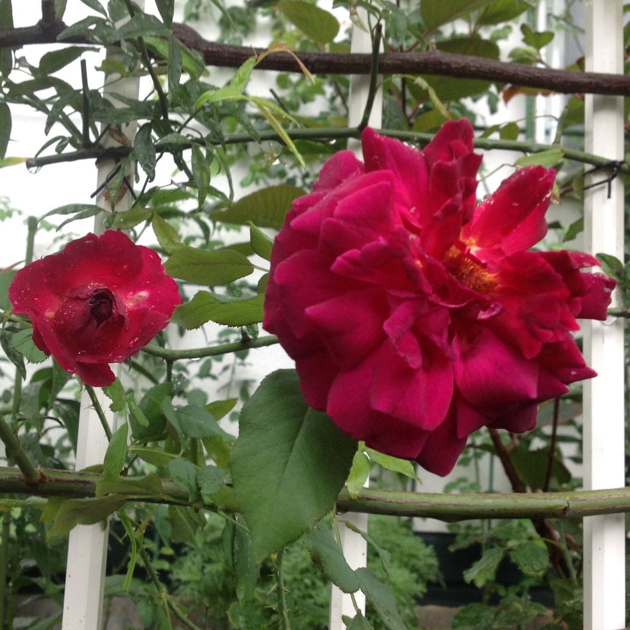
How far is the smaller red rose at [94, 303] away from the green leaf at [286, 464] in mm?

88 millimeters

How far is point [380, 249] away from point [520, 206] in mm?

53 millimeters

How far is point [464, 329] away from point [48, 0] in mm?

276 millimeters

